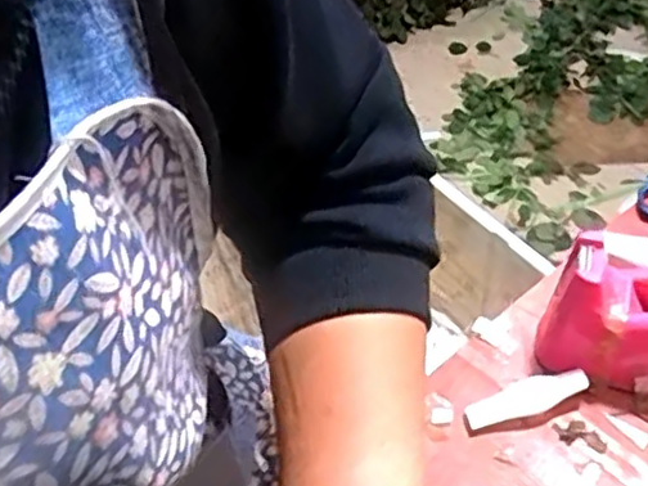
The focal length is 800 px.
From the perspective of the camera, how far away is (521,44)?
87.75 inches

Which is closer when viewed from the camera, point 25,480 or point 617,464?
point 25,480

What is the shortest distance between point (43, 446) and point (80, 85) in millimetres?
107

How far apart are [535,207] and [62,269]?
166.6 centimetres

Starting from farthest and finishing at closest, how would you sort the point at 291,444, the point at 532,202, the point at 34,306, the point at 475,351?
the point at 532,202, the point at 475,351, the point at 291,444, the point at 34,306

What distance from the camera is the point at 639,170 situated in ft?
5.556

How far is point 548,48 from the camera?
2.190 metres

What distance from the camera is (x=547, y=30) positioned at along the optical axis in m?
2.218

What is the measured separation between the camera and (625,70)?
6.574 feet

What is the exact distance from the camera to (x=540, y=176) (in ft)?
6.064

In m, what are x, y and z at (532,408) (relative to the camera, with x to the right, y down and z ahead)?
(0.152, 0.121, 0.578)

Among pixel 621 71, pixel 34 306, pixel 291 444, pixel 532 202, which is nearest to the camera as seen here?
pixel 34 306

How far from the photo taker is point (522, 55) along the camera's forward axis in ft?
7.198

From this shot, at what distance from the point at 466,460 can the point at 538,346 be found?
10.5 cm

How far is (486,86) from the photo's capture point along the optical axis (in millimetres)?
2035

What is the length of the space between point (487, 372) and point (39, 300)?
0.430 m

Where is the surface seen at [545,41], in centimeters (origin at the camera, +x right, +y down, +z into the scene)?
(62.5, -56.8, 220.3)

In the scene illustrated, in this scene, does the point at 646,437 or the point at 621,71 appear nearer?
the point at 646,437

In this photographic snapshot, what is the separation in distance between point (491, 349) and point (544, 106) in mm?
1540

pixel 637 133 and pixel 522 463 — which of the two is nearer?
pixel 522 463

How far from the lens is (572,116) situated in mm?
1991

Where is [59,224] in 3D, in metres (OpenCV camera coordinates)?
(-0.072, -0.005, 0.230)

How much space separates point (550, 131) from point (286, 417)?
1686 mm
